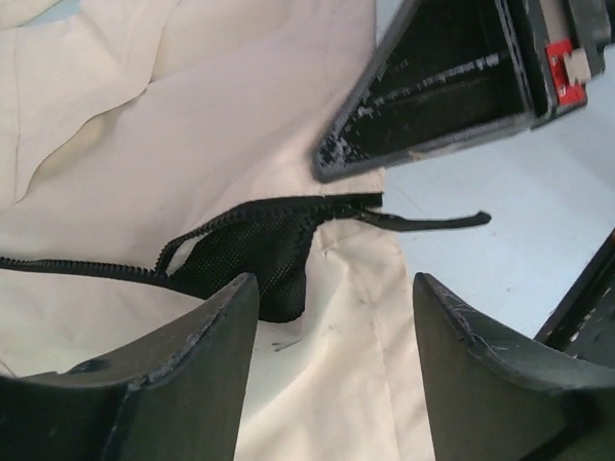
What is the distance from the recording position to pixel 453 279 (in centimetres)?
33.0

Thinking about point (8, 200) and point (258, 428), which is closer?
point (258, 428)

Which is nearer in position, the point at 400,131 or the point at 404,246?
the point at 400,131

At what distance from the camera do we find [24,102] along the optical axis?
1.126ft

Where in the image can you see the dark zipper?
(37, 265)

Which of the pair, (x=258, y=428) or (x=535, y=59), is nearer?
(x=535, y=59)

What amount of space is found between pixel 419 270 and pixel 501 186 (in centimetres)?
10.4

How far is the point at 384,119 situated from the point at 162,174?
8.89 inches

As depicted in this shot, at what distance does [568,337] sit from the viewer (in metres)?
0.316

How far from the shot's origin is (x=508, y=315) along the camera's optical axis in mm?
322

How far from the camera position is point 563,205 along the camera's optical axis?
1.147 feet

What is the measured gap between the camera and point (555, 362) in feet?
0.237

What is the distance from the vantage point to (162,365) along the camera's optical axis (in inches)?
3.04

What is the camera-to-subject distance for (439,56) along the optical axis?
6.17 inches

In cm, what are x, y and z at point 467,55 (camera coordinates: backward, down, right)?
(-15.5, -6.3, 5.8)

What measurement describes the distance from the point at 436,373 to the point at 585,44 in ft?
0.359

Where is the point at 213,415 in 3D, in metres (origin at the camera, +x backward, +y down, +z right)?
(-0.097, 0.040, -0.020)

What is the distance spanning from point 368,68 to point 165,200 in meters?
0.215
